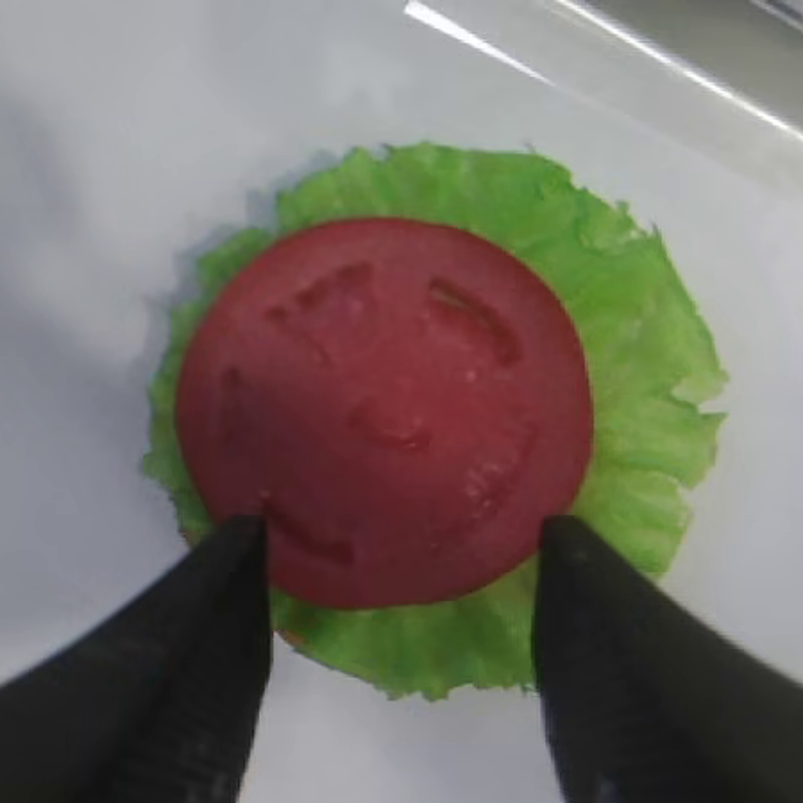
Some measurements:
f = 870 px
[request] Wedging a spacer between the frilly bright green lettuce leaf at (653, 362) and the round red tomato slice at (387, 394), should it be placed just right or left of the frilly bright green lettuce leaf at (653, 362) in the image?
[reply] left
[request] A guess about which side of the round red tomato slice at (387, 394) the frilly bright green lettuce leaf at (653, 362) is on turned out correct. Which side was guessed, right or left?
[reply] right
